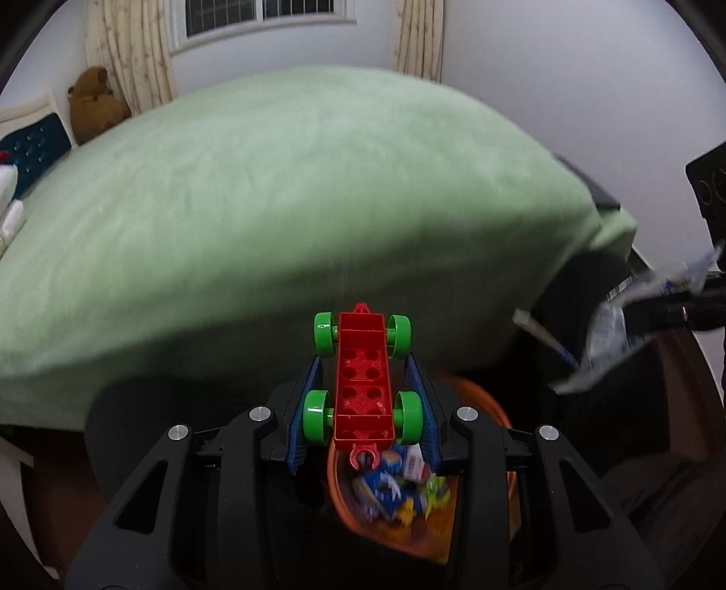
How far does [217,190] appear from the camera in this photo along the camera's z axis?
204 millimetres

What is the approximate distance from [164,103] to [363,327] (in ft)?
7.846

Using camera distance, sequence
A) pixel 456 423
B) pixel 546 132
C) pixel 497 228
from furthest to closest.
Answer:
pixel 546 132
pixel 497 228
pixel 456 423

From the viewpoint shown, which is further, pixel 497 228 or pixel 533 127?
pixel 533 127

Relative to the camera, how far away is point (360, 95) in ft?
1.500

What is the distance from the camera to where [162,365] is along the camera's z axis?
0.598 ft

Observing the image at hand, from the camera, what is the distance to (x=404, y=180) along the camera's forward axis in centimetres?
20.7

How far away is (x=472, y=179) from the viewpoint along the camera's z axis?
21.5 cm

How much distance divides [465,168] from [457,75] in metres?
2.231

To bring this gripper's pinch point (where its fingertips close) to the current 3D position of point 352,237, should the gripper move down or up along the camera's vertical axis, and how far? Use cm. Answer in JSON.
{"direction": "up", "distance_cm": 7.5}

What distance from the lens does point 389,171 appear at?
215mm

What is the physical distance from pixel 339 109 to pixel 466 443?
461 millimetres

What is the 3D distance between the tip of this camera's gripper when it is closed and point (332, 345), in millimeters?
33

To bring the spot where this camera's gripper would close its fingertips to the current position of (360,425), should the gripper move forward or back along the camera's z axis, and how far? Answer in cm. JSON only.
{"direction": "back", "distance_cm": 5.6}

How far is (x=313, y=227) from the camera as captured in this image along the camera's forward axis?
18.3cm

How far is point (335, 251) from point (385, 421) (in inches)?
5.15

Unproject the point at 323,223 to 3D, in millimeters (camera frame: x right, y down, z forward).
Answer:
(-28, -49, 184)

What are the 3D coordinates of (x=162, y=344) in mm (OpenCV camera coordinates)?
(-157, 37, 172)

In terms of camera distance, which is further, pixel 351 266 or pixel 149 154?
pixel 149 154

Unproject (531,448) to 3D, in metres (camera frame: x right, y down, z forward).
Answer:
(0.046, 0.042, 0.058)

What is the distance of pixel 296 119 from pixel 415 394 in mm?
398

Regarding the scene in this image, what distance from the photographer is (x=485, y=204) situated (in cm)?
20.4

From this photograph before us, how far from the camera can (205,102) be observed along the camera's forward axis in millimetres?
645

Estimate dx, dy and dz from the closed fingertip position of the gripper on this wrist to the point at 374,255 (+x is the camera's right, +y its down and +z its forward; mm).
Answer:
(7, -63, 63)

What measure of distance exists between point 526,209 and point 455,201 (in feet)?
0.245

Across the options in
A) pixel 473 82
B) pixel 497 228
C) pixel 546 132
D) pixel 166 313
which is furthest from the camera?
pixel 473 82

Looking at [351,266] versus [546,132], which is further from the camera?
[546,132]
